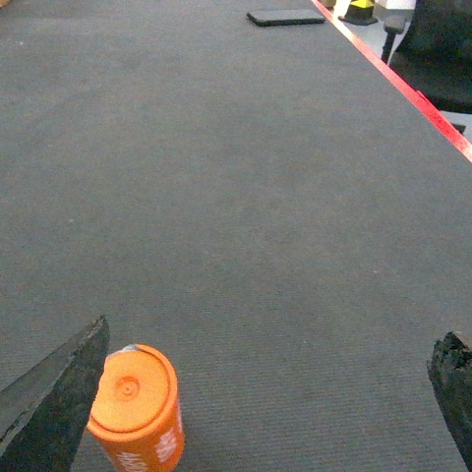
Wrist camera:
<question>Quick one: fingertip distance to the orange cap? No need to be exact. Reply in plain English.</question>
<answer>The gap from the gripper tips to the orange cap is around 10 centimeters.</answer>
